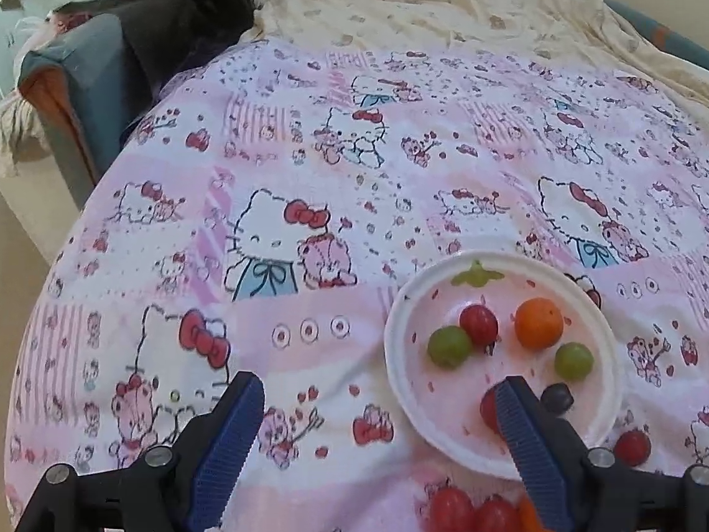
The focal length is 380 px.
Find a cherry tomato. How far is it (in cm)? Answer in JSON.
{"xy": [479, 321], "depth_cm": 28.6}
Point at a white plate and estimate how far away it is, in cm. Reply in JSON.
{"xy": [398, 373], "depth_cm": 25.4}
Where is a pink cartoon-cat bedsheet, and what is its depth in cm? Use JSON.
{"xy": [315, 180], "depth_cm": 38.5}
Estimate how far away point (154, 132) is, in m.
0.339
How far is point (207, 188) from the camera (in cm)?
34.0
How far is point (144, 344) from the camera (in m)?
0.242
